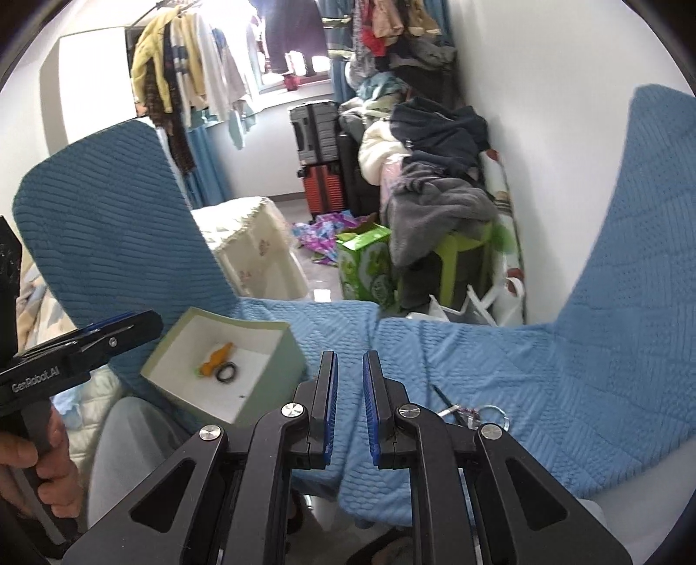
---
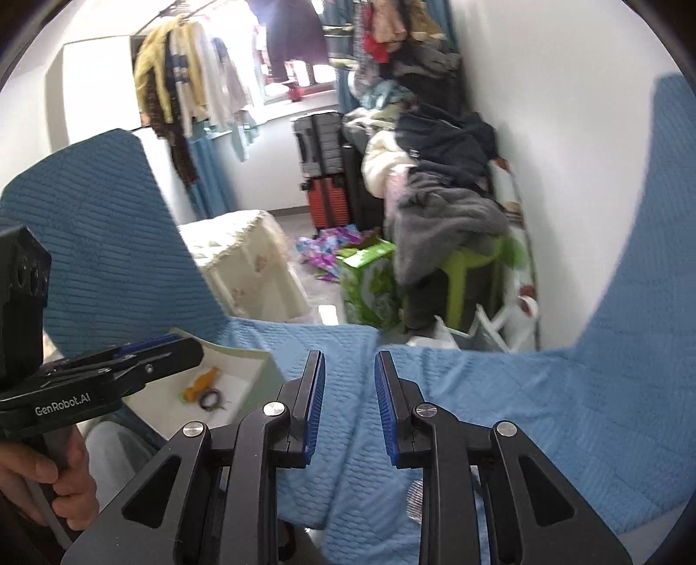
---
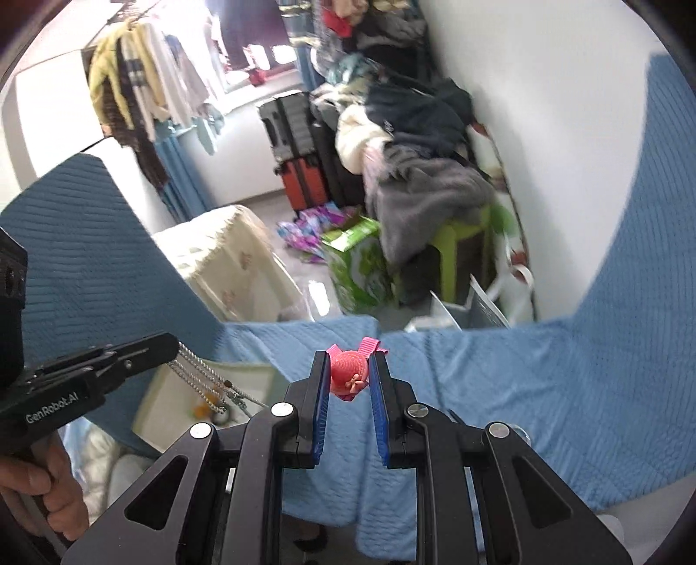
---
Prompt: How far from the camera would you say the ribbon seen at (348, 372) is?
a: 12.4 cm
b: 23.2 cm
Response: a

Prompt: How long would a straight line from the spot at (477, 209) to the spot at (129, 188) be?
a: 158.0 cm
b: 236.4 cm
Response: b

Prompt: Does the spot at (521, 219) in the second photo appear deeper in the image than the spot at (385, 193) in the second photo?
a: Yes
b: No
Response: b

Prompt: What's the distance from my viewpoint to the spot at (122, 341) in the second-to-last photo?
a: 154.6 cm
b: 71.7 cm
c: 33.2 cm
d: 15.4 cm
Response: c

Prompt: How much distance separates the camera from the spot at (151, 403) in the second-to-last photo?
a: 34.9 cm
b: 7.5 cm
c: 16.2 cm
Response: a

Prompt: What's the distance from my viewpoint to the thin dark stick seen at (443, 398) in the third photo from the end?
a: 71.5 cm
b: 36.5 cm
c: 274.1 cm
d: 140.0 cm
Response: b

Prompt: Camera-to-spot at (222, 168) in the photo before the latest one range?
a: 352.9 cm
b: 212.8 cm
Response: b

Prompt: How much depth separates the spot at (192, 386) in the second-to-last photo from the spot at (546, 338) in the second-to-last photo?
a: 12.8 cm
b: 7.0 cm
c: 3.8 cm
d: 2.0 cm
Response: a

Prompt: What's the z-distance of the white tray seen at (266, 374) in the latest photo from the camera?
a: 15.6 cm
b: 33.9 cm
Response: b

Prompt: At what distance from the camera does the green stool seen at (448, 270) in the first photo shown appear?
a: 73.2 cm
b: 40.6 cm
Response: a

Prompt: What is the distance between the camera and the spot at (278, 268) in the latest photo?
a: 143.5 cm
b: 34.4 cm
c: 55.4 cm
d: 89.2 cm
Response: d

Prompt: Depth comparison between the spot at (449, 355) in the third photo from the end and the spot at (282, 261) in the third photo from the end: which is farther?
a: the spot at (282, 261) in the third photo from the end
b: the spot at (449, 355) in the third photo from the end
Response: a

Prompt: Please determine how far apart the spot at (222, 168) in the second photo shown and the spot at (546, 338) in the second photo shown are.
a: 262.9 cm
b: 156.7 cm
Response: a

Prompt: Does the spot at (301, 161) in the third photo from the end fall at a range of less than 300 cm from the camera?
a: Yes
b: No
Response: a

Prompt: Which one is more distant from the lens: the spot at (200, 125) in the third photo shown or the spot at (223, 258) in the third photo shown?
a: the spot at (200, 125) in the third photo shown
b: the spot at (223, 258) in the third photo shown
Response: a

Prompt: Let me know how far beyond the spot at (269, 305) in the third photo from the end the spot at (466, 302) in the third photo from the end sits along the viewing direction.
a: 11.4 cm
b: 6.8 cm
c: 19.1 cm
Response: a

